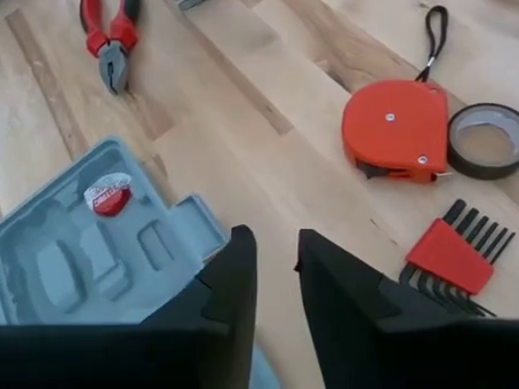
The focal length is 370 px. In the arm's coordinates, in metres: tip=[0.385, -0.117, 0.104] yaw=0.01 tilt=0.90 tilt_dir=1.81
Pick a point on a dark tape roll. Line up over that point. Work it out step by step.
Dark tape roll: at (495, 114)
Spot straight below the gripper: (319, 311)
Gap right in the picture: about 0.111 m
Gap up in the picture: about 0.098 m
Picture right, in the arm's axes = (cos(yaw), sin(yaw)) = (cos(0.01), sin(0.01)) = (1.000, 0.010)
Picture up, in the arm's axes = (-sin(yaw), cos(yaw)) = (-0.010, 1.000)
Move = gap right * picture right + gap up * picture up = 0.111 * (1.000, 0.010) + 0.098 * (-0.010, 1.000) = (0.110, 0.099) m
Goal = tip + move = (0.385, -0.117) + (0.110, 0.099) = (0.495, -0.018) m
Length of the move = sqrt(0.110^2 + 0.099^2) = 0.148 m
Lined up to begin with (within 0.02 m)? 0.148 >= 0.02, so no
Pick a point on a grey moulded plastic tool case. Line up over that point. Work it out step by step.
Grey moulded plastic tool case: at (71, 267)
Spot straight below the gripper: (319, 311)
Gap right in the picture: about -0.156 m
Gap up in the picture: about 0.033 m
Picture right, in the arm's axes = (cos(yaw), sin(yaw)) = (cos(0.01), sin(0.01)) = (1.000, 0.010)
Picture up, in the arm's axes = (-sin(yaw), cos(yaw)) = (-0.010, 1.000)
Move = gap right * picture right + gap up * picture up = -0.156 * (1.000, 0.010) + 0.033 * (-0.010, 1.000) = (-0.156, 0.031) m
Goal = tip + move = (0.385, -0.117) + (-0.156, 0.031) = (0.229, -0.086) m
Length of the move = sqrt((-0.156)^2 + 0.031^2) = 0.159 m
Lined up to begin with (within 0.02 m)? 0.159 >= 0.02, so no
